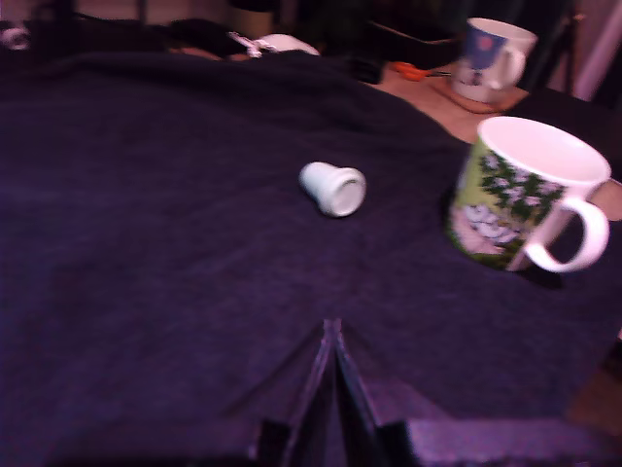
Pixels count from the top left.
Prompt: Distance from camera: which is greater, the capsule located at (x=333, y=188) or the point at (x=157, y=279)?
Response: capsule located at (x=333, y=188)

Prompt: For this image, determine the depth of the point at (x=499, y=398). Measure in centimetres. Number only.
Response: 22.3

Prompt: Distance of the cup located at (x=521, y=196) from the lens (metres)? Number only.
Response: 0.267

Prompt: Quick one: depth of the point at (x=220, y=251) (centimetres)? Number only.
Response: 26.9

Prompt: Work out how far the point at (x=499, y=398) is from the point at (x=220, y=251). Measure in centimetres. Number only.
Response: 17.4

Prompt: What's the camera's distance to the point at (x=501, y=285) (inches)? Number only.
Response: 11.4

